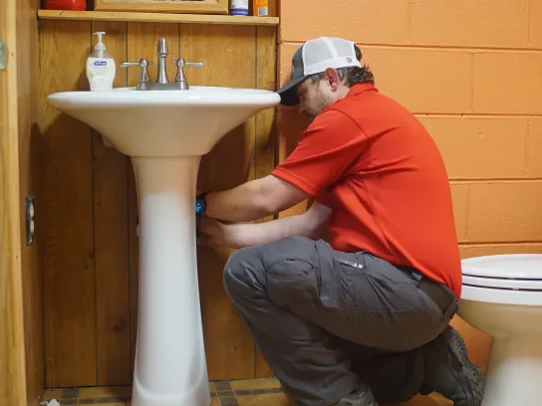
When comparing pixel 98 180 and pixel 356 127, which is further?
pixel 98 180

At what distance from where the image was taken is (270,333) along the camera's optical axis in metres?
2.01

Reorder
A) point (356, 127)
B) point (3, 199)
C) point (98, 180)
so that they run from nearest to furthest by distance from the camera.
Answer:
point (3, 199), point (356, 127), point (98, 180)

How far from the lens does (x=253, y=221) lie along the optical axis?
2.45 m

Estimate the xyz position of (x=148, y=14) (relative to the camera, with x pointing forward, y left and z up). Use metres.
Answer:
(2.32, 0.34, 0.52)

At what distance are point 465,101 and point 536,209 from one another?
16.4 inches

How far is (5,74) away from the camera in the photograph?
1.66 meters

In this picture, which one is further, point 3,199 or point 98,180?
point 98,180

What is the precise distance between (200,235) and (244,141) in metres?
0.32

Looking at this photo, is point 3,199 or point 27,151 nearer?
point 3,199

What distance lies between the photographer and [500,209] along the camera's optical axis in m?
2.55

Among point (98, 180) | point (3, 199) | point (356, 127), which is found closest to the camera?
point (3, 199)

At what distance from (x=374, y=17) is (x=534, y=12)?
1.69 ft

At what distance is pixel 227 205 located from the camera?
2193 millimetres

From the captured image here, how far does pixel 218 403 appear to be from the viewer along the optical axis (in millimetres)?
2313

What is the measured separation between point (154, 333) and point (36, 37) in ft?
2.84

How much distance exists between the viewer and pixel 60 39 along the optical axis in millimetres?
2322

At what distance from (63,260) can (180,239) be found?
434 mm

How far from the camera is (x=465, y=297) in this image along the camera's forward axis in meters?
2.15

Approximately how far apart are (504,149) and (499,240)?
282mm

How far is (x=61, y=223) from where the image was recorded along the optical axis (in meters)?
2.39

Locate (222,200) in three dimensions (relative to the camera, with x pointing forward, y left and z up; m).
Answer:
(2.21, 0.13, 0.01)

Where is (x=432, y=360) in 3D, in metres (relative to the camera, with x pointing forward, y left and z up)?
(2.17, -0.43, -0.42)
